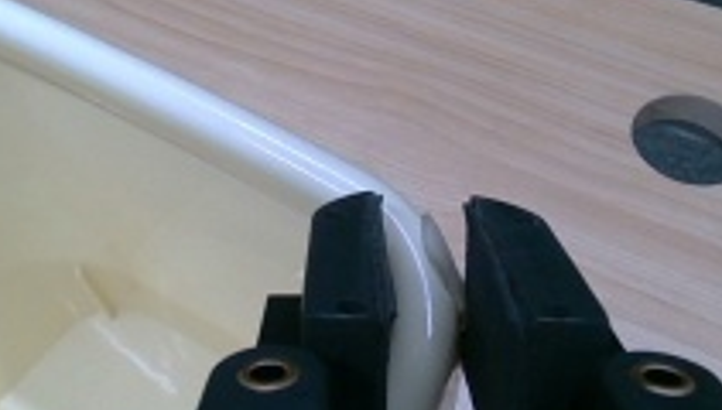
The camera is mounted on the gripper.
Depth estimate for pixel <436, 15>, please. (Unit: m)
About 0.370 m.
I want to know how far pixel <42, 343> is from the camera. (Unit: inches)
I'd say 10.5 in.
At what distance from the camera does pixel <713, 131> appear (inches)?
Around 12.8 in.
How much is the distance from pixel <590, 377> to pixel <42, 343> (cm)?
The distance is about 23.9 cm.
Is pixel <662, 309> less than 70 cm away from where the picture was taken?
Yes.
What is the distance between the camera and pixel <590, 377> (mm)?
It's roughly 74 mm from the lens.
